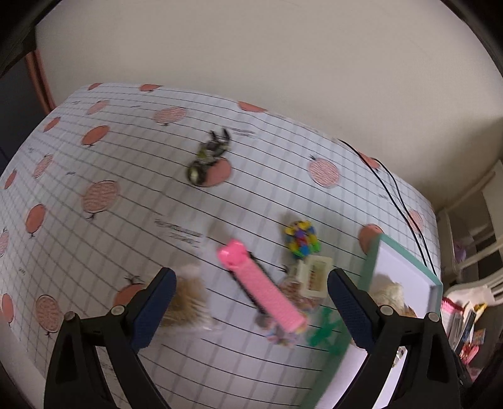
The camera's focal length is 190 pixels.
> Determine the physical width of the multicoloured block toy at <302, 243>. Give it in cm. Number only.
3.8
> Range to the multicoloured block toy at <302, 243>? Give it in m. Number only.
0.220
